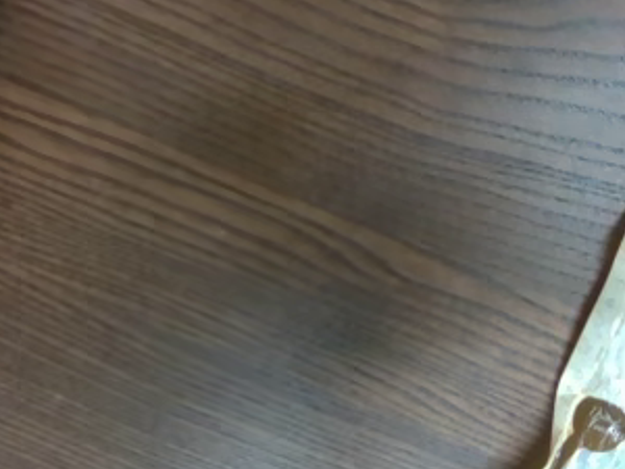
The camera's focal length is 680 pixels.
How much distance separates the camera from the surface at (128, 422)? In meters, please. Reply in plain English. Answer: The estimated depth of the surface at (128, 422) from the camera is 0.298 meters.
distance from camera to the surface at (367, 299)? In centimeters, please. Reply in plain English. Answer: Measured from the camera, the surface at (367, 299) is 26.9 centimeters away.
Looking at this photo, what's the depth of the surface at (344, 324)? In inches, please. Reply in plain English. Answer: The surface at (344, 324) appears at a camera distance of 10.7 inches.
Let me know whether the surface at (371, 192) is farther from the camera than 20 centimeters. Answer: Yes
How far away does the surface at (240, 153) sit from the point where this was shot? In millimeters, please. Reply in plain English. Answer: Along the camera's viewing axis, the surface at (240, 153) is 269 millimeters out.
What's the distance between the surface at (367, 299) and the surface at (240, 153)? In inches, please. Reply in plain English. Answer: Measured point to point, the surface at (367, 299) and the surface at (240, 153) are 2.9 inches apart.
